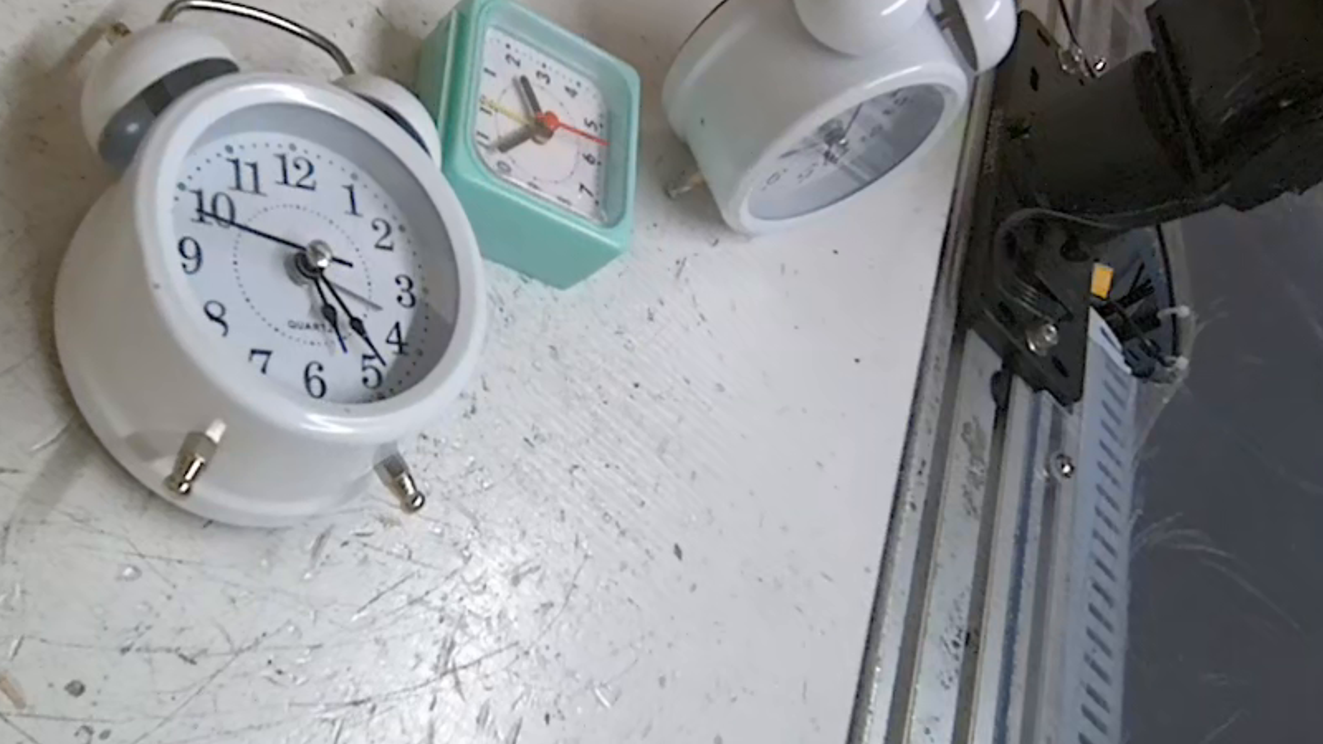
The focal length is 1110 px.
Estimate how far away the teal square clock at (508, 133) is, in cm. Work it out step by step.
Actual size: about 6.8 cm
Edges: (416, 80), (631, 204)
Apparent size = sqrt((631 - 416)^2 + (204 - 80)^2) = 248 px
Depth = focal length * actual size / apparent size = 1110 * 6.8 / 248 = 30.4 cm
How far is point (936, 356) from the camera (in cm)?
42.5
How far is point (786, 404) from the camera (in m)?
0.367
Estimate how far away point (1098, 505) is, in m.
0.451
